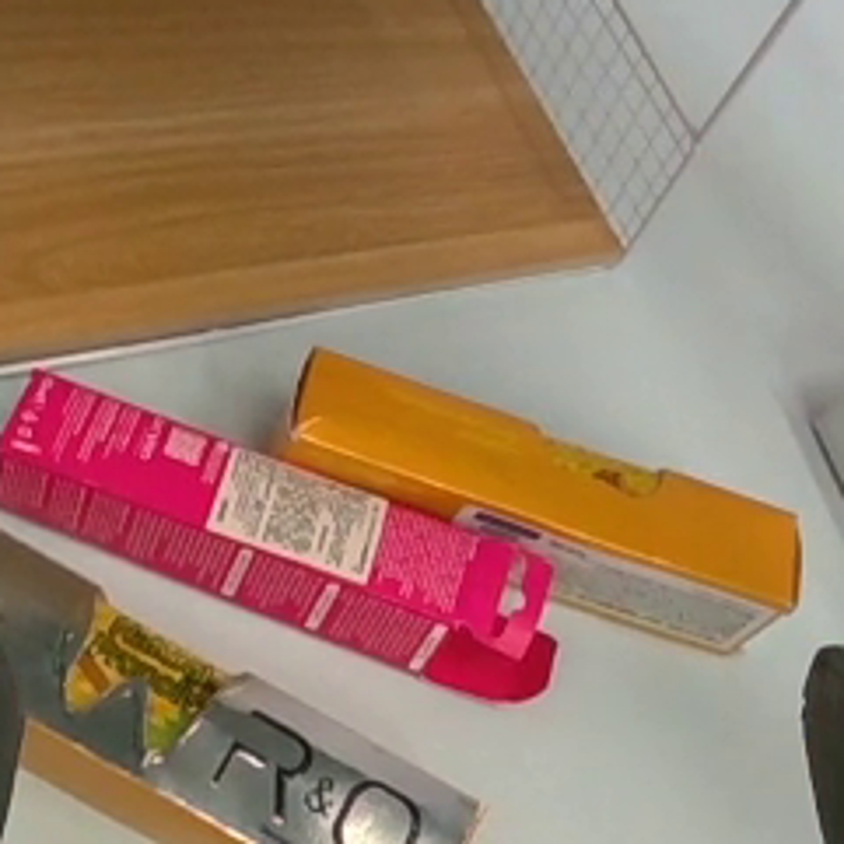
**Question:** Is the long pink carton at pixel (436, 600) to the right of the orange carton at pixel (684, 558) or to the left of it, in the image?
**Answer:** left

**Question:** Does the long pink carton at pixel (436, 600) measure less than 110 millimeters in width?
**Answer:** yes

